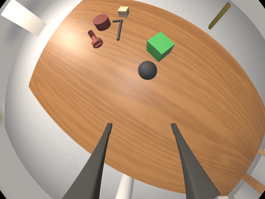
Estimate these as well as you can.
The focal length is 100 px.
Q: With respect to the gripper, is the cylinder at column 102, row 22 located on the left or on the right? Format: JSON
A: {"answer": "left"}
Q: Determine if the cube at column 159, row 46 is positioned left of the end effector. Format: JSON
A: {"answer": false}
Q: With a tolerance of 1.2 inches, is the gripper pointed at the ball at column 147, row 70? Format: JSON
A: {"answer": false}
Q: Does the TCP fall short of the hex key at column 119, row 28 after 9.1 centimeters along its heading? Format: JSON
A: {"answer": true}
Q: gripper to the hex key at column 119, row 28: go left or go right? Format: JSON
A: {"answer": "left"}
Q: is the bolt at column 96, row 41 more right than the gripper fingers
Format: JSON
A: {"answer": false}
